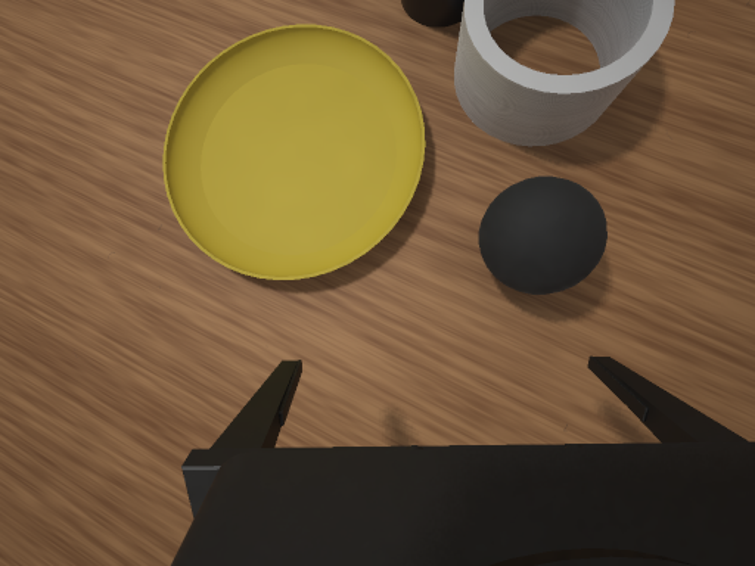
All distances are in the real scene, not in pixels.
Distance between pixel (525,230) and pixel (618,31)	0.136 m
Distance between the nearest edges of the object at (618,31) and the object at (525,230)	0.034 m
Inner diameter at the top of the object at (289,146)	0.154 m
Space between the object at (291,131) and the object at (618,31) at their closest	0.026 m
